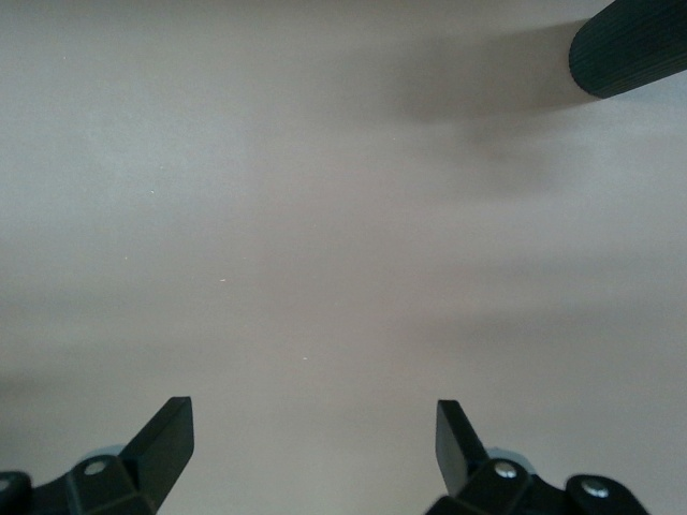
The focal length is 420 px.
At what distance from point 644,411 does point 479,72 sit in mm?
514

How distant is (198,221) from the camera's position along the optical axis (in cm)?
53.7

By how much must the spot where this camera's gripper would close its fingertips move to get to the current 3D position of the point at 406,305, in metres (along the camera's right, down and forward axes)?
(0.090, 0.001, 0.389)

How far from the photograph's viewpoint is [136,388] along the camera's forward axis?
578mm

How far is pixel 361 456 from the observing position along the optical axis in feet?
1.942

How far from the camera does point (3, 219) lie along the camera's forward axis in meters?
0.539

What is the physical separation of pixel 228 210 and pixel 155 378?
25.9 cm

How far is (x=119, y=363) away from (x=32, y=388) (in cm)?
13.3

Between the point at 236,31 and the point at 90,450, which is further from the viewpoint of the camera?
the point at 90,450

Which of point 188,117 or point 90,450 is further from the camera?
point 90,450

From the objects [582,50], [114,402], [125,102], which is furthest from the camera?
[114,402]

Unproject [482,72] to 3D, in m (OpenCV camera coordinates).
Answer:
(0.166, -0.228, 0.503)

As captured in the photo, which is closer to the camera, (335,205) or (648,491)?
(335,205)

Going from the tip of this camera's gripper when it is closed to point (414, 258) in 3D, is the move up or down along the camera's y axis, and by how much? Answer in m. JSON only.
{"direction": "up", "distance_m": 0.061}

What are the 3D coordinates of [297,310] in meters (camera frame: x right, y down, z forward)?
(-0.065, 0.069, 0.556)

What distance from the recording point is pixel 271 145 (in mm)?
520

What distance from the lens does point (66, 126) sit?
51.8 centimetres

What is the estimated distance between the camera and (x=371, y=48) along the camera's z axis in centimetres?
50.0

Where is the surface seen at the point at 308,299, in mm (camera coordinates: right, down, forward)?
(-50, 54, 553)

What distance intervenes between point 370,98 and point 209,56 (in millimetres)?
203

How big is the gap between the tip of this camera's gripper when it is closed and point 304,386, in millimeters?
429

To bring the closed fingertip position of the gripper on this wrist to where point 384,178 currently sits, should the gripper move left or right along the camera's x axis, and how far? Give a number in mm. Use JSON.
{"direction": "right", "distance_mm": 59}

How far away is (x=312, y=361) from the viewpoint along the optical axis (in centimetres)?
56.8

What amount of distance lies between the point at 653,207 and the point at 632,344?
18.6cm

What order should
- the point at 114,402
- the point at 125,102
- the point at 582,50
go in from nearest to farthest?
the point at 582,50 → the point at 125,102 → the point at 114,402

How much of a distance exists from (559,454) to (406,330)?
29.0 cm

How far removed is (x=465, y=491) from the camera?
0.320 feet
